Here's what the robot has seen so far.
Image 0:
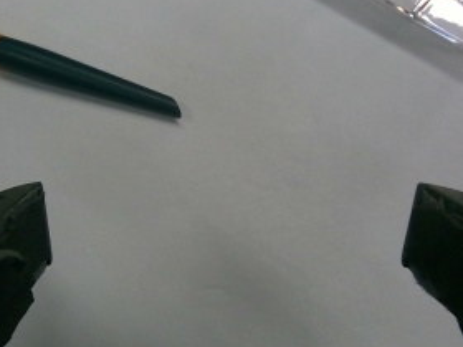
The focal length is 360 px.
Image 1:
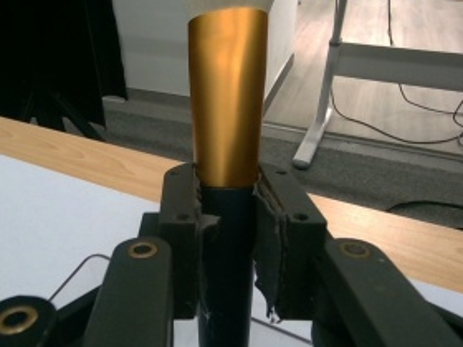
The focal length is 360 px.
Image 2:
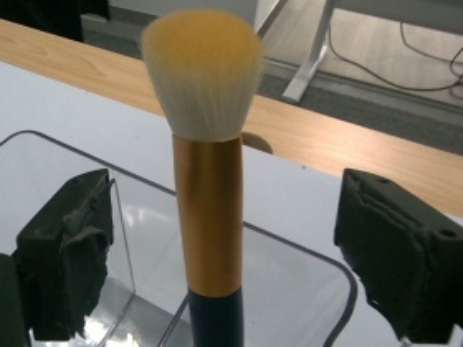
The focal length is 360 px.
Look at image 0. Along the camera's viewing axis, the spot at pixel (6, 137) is 0.17 m out.
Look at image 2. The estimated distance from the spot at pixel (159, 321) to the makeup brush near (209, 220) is 0.12 m.
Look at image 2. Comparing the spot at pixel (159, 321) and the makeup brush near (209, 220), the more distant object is the spot at pixel (159, 321).
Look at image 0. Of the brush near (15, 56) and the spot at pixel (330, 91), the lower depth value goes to the brush near (15, 56).
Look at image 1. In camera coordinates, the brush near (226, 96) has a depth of 0.09 m.
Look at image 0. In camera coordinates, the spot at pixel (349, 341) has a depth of 0.15 m.
